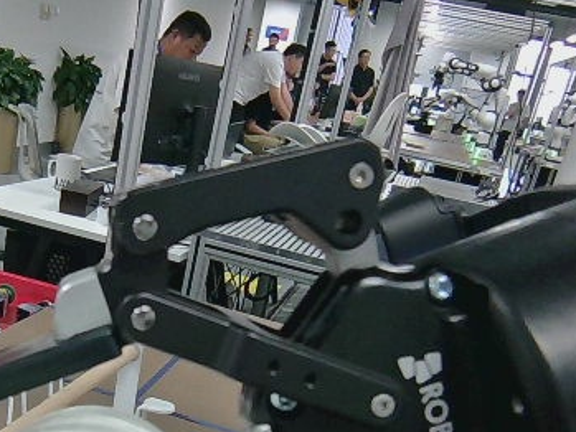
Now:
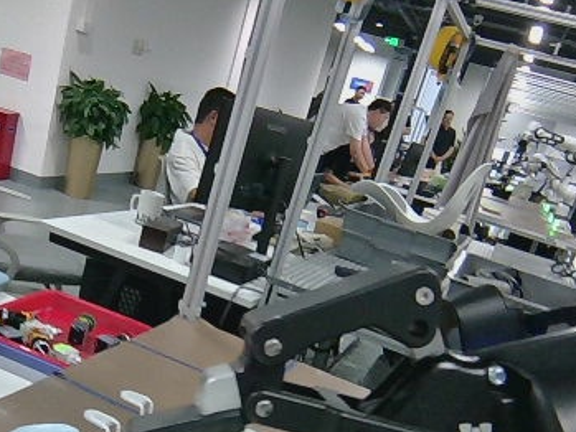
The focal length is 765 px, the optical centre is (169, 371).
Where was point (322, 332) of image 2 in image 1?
moved
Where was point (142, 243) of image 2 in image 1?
[63, 208]
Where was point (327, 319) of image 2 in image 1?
moved
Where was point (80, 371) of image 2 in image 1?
out of view
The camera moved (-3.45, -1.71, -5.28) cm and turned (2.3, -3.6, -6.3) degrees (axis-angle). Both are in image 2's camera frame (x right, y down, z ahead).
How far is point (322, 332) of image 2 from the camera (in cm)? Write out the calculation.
In image 1: it moved, so can't triangulate
Estimated depth ~ 25.3 cm
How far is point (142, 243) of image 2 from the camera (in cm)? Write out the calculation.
In image 1: (63, 208)
Lens distortion: small
With the camera's turn undone = (63, 208) rotated by (-2.3, 3.6, 6.3) degrees = (129, 233)
Shift in x = 129 - 142 = -13 px
Pixels from centre = 129 - 169 = -40 px
Depth = (focal length * move right - pixels from centre * move ahead) / shift = (765 * (-3.45) - (-40) * (-5.28)) / (-13) = (-2639.25 - 211.2) / (-13) = -2850.45 / (-13) = 219.3 cm
